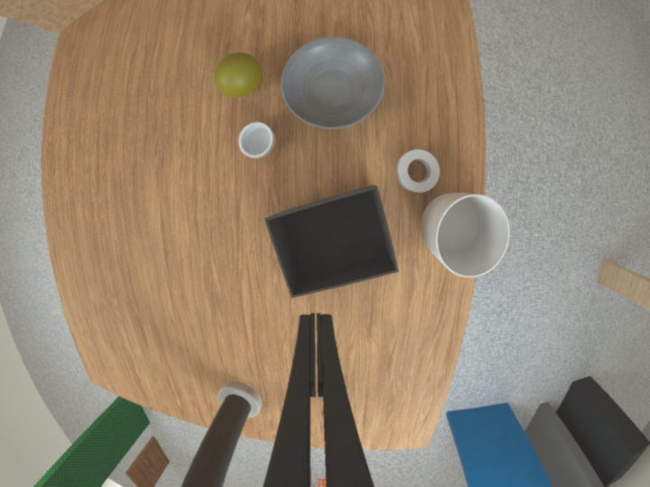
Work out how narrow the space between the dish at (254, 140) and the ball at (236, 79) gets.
approx. 4.2 cm
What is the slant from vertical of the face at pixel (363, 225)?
approx. 90 deg
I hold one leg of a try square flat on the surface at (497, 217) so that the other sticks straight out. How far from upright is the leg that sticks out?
approx. 89 deg
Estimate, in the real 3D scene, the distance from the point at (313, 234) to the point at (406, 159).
approx. 16.6 cm
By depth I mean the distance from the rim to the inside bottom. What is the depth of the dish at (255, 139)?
approx. 1.8 cm
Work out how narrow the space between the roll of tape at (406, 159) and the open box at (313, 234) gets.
approx. 3.6 cm
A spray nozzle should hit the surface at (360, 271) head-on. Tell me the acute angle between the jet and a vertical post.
approx. 90 deg
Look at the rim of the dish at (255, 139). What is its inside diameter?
approx. 4.2 cm
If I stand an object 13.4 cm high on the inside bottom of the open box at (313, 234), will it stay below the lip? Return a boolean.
false
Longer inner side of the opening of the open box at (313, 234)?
approx. 13.1 cm
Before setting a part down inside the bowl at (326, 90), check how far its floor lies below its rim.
approx. 3.2 cm
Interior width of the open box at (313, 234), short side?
approx. 9.9 cm
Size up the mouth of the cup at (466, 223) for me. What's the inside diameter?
approx. 9.5 cm
